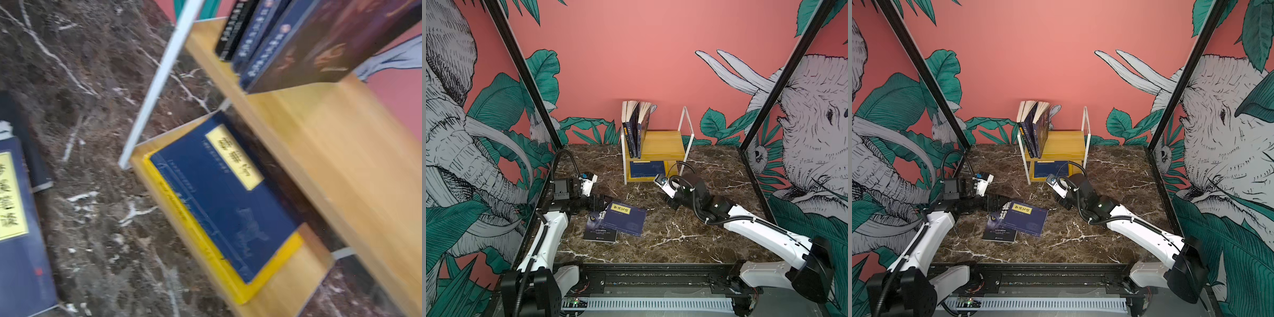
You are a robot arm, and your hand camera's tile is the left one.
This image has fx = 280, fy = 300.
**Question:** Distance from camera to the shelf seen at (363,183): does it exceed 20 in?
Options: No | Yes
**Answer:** No

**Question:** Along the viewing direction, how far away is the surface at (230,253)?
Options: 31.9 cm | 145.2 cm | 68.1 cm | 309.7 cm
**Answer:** 31.9 cm

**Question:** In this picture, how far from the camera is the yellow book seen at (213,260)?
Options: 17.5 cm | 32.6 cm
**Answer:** 32.6 cm

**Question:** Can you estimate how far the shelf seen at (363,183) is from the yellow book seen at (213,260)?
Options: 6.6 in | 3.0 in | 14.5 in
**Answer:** 6.6 in

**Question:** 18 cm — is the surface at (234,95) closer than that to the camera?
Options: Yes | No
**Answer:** No

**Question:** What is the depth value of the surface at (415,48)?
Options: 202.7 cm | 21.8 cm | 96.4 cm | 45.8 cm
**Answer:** 45.8 cm

